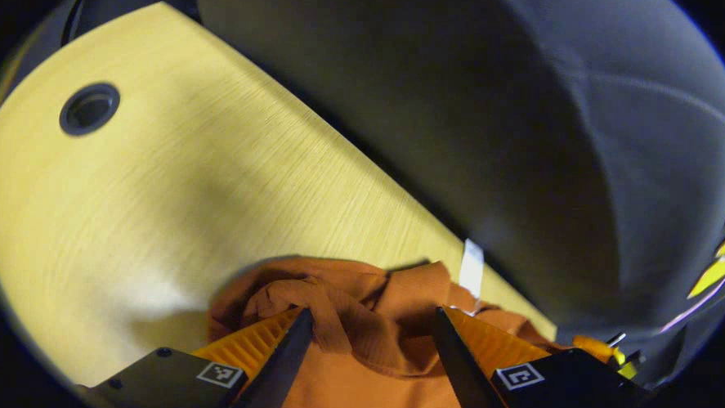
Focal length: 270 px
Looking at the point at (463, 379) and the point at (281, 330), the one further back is the point at (281, 330).
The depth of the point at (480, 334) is 99 mm.
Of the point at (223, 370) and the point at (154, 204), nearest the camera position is the point at (223, 370).
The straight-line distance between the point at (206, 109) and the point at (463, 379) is 263 mm.
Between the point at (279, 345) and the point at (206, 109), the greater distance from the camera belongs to the point at (206, 109).
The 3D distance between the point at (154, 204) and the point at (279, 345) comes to 146 mm.
